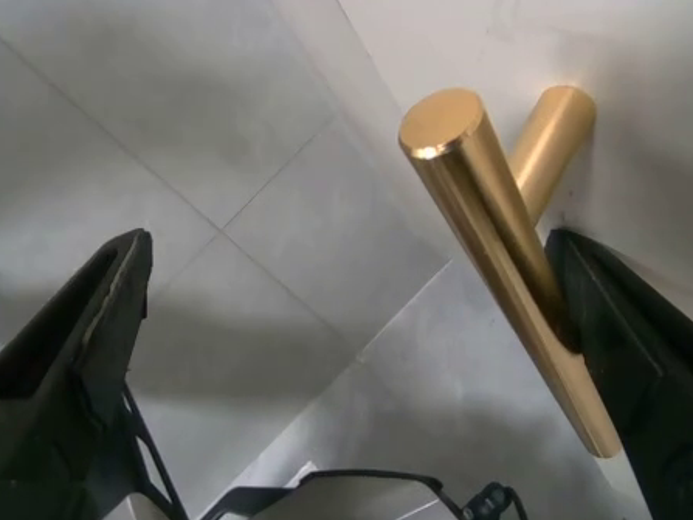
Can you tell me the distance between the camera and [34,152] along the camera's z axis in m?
0.48

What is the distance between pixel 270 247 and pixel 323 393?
0.36m

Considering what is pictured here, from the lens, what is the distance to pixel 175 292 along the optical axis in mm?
654

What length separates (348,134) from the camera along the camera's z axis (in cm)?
61.9

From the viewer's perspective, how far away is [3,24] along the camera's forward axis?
40.8 cm

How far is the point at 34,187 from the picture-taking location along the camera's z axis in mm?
502

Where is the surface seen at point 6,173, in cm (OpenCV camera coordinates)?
(-34.3, -8.8, 48.5)

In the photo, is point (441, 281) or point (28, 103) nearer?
point (28, 103)

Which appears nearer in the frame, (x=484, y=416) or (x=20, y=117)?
(x=20, y=117)

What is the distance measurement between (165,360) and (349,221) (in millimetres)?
340

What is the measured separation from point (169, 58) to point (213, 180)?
148mm

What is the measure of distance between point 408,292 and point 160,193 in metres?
0.44

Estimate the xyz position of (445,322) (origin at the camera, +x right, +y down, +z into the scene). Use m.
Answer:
(0.162, 0.102, 0.843)

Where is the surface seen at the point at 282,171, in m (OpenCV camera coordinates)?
(-0.079, -0.110, 0.622)

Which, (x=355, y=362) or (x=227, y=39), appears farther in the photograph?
(x=355, y=362)

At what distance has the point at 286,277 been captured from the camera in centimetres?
71.7

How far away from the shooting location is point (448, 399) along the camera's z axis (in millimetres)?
787

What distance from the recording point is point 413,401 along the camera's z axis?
0.82 meters

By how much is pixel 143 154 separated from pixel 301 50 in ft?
0.66

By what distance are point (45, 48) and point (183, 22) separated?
12.5cm

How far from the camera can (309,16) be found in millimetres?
451
